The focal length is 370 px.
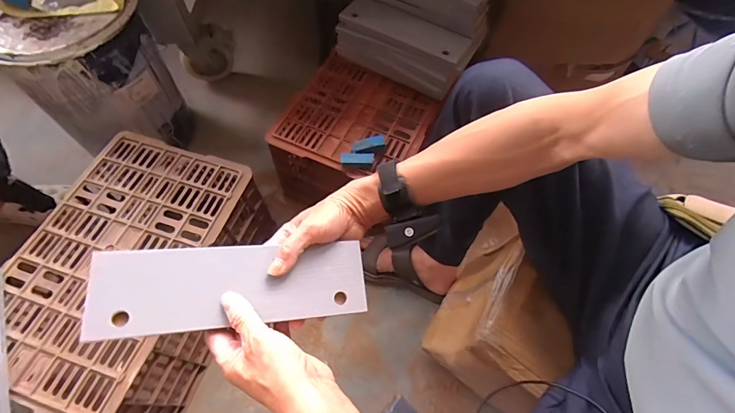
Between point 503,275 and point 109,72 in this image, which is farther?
point 109,72

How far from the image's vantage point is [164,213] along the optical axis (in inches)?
25.45

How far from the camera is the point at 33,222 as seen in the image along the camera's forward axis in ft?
2.789

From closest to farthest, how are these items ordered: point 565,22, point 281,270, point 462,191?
point 281,270 < point 462,191 < point 565,22

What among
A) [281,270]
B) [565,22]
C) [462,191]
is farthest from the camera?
[565,22]

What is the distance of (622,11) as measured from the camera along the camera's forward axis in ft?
2.587

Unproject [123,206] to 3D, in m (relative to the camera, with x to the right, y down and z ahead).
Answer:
(-0.430, 0.000, 0.648)

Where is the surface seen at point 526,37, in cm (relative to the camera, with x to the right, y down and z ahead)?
(38.1, -40.6, 86.5)

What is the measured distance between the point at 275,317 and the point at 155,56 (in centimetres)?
71.9

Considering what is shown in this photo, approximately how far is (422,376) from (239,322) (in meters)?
0.518

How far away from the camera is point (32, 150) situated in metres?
1.033

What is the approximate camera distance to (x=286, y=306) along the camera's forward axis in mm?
389

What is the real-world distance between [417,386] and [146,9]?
1.038 metres

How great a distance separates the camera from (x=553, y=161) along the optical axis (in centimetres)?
38.0

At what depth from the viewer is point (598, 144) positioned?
324 millimetres

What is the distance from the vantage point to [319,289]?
1.341 feet

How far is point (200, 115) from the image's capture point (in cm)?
104.2

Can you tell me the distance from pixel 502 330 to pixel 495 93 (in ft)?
1.052

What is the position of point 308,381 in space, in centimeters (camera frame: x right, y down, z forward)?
(-5.1, 15.1, 32.1)

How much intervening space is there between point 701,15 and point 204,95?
1280mm

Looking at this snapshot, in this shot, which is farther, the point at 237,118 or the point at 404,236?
the point at 237,118

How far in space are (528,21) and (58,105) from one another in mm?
990

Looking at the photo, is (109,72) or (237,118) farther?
(237,118)
